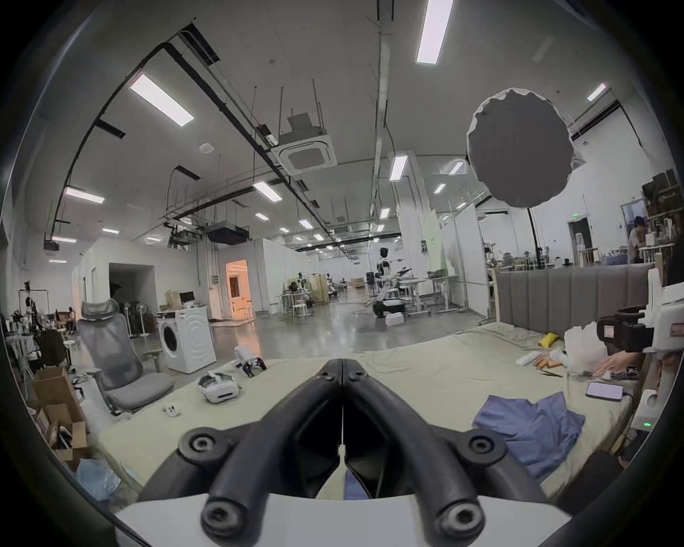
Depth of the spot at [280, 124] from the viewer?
4.23 m
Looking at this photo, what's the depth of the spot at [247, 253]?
7.07 m
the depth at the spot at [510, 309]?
1.01 m
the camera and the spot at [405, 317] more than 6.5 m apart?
no
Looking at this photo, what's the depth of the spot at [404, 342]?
2.62 m
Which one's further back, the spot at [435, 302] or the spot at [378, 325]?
the spot at [435, 302]
